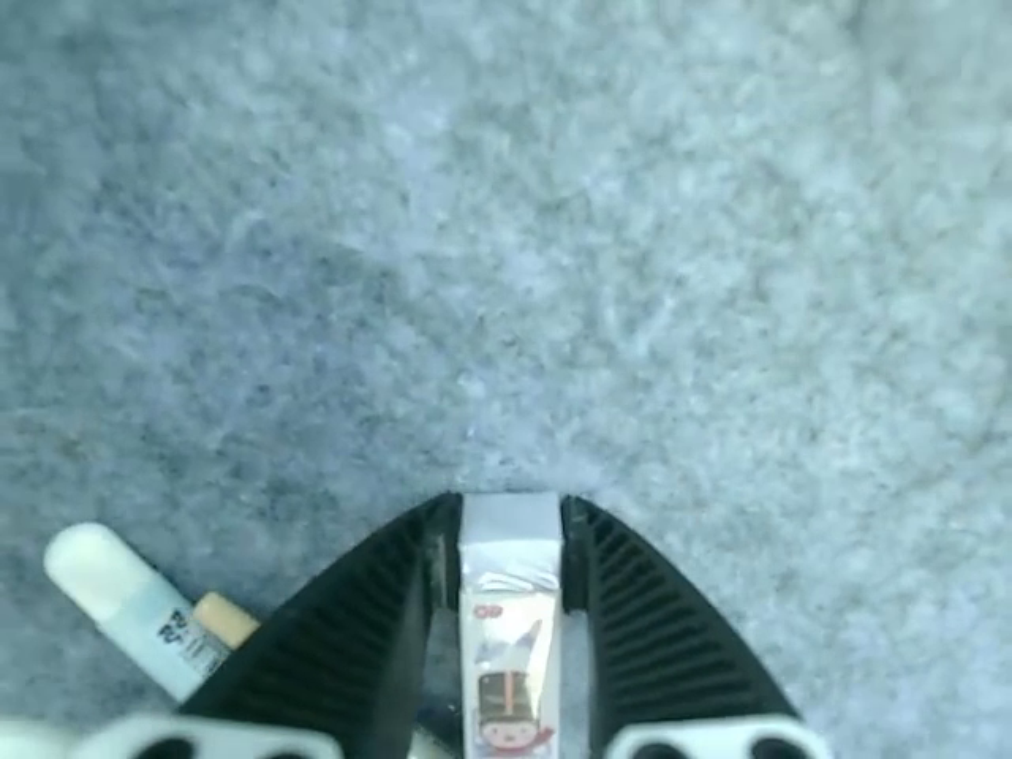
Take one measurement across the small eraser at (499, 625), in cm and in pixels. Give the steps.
Real size ≈ 1.6 cm
Edge pixels: (459, 625), (560, 625)
Size in pixels = 560 - 459 = 101 px
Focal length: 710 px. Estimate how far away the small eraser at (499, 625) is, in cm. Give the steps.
Depth = focal length * real size / size in pixels = 710 * 1.6 / 101 = 11.2 cm
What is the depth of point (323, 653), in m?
0.088
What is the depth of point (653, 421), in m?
0.115
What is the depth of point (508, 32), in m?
0.094
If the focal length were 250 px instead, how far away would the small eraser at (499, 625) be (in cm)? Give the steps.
Depth = focal length * real size / size in pixels = 250 * 1.6 / 101 = 4.0 cm
